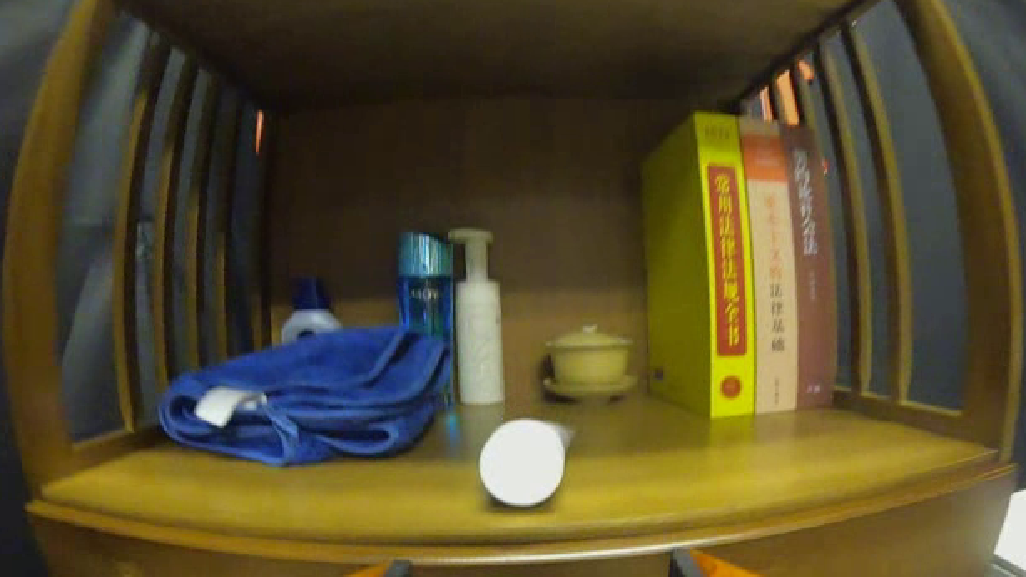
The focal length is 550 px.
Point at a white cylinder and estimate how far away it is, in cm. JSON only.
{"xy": [525, 449], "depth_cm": 25.2}
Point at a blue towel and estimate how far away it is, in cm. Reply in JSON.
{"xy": [348, 382], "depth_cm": 36.0}
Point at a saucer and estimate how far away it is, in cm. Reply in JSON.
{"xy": [585, 390], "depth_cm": 54.6}
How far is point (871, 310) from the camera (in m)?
0.421
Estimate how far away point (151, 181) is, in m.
0.345
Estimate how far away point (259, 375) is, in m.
0.360
